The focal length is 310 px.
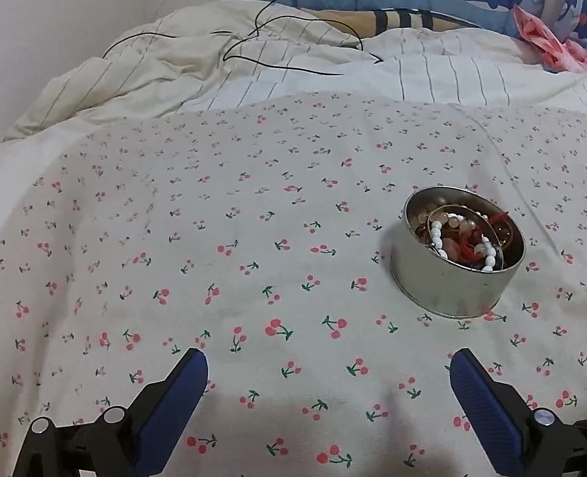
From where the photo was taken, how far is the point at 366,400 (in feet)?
0.490

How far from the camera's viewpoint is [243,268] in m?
0.230

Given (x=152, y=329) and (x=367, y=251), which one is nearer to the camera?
(x=152, y=329)

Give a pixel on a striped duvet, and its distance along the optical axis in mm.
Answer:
[278,62], 608 mm

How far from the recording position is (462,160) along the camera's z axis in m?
0.313

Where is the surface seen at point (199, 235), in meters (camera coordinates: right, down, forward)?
(-0.082, -0.004, 0.258)

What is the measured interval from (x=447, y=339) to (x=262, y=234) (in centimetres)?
16.4

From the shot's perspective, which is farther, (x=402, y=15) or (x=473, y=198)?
(x=402, y=15)

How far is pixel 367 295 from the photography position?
20.4cm

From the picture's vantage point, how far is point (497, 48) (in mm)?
606

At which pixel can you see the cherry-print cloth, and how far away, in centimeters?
[229,251], 24.4 centimeters

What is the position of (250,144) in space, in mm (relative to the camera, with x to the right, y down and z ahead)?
(-57, -120, 378)

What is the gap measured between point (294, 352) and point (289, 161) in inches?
8.71

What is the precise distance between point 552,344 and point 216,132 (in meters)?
0.472

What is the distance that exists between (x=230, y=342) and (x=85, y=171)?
1.032ft

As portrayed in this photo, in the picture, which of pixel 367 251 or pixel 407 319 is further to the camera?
pixel 367 251

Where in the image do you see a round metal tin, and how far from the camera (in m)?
[453,285], 0.174 m

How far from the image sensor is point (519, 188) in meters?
0.263

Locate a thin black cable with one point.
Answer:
[256, 33]

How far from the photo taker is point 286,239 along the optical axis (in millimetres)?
247

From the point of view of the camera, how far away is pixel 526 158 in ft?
0.981
